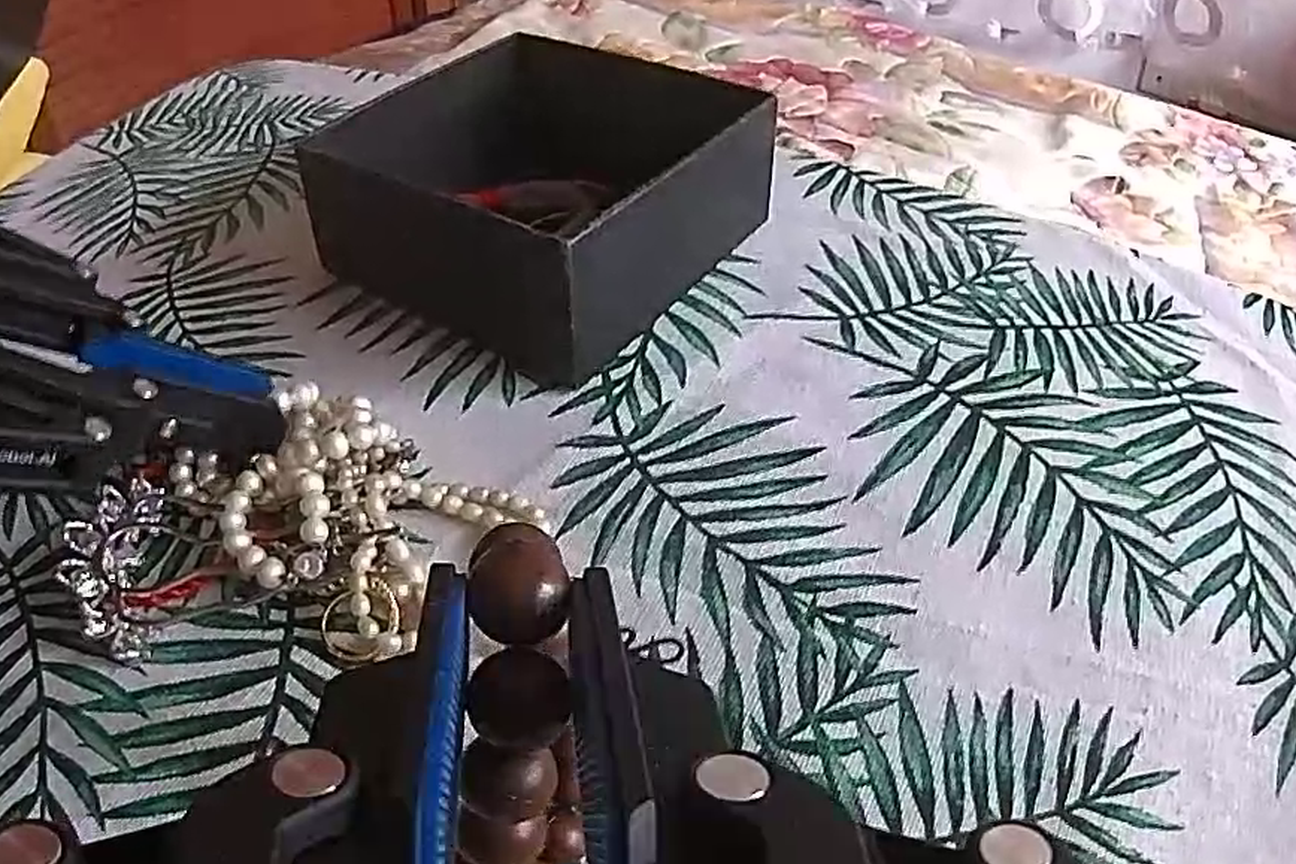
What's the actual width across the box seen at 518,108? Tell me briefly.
From the image, the width of the box seen at 518,108 is estimated at 0.159m.
